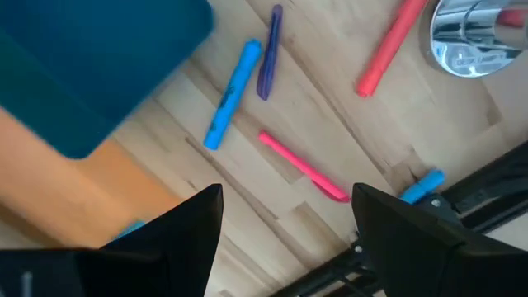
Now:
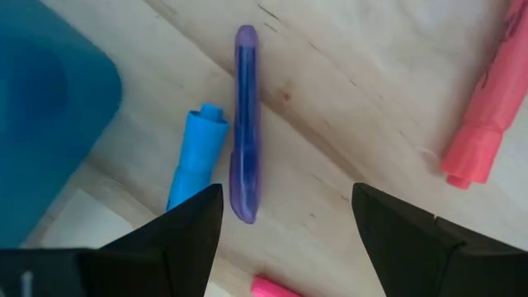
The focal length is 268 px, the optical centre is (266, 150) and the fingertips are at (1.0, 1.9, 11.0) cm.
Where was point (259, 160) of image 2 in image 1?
[274, 70]
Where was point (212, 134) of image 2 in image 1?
[256, 52]
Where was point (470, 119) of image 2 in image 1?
[371, 66]
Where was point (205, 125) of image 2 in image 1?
[254, 48]
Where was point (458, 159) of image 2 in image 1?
[362, 83]
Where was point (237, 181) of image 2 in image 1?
[262, 78]
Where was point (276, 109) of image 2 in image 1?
[285, 46]
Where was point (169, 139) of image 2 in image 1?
[232, 53]
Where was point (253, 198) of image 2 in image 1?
[268, 88]
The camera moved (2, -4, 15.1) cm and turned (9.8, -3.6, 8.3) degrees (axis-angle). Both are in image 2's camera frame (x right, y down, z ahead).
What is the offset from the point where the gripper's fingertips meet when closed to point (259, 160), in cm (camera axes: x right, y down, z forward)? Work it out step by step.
In image 1: (274, 70)
Lens distortion: small
Corrected for the turn = (274, 70) rotated by (-9.8, 3.6, -8.3) degrees = (282, 116)
Disparity in y = 116 − 160 = -44 px
Pixels from centre = 116 − 150 = -34 px
Depth = (focal length × move down − pixels from centre × move ahead) / disparity = (268 × (-4) − (-34) × 15.1) / (-44) = (-1072 − (-513.4)) / (-44) = -558.6 / (-44) = 12.7 cm
Right of the camera = (x − centre x) × depth / focal length = (259 − 266) × 12.7 / 268 = -0.3 cm
Down from the camera = (y − centre y) × depth / focal length = (160 − 150) × 12.7 / 268 = 0.5 cm
Offset = (right, down, depth) − fingertips = (-0.3, 0.5, 12.7) − (1.0, 1.9, 11.0) = (-1.3, -1.4, 1.7) cm
Between the fingers? no
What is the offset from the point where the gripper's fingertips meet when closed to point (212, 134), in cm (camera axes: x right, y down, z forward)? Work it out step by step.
In image 1: (256, 52)
Lens distortion: small
Corrected for the turn = (256, 52) rotated by (-9.8, 3.6, -8.3) degrees = (263, 102)
Disparity in x = 263 − 212 = 51 px
Pixels from centre = 263 − 266 = -3 px
Depth = (focal length × move right − pixels from centre × move ahead) / disparity = (268 × 2 − (-3) × 15.1) / 51 = (536 − (-45.3)) / 51 = 581.3 / 51 = 11.4 cm
Right of the camera = (x − centre x) × depth / focal length = (212 − 266) × 11.4 / 268 = -2.3 cm
Down from the camera = (y − centre y) × depth / focal length = (134 − 150) × 11.4 / 268 = -0.7 cm
Offset = (right, down, depth) − fingertips = (-2.3, -0.7, 11.4) − (1.0, 1.9, 11.0) = (-3.3, -2.6, 0.4) cm
Between the fingers? no
